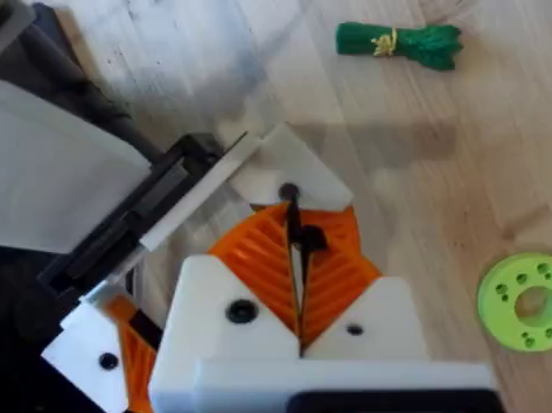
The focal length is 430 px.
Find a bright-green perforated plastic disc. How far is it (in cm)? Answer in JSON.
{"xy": [535, 331], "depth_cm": 37.1}
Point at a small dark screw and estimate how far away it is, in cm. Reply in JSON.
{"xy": [242, 313], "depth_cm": 14.1}
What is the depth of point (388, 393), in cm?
10.3
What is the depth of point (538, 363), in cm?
39.7
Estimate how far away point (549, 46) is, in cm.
35.1
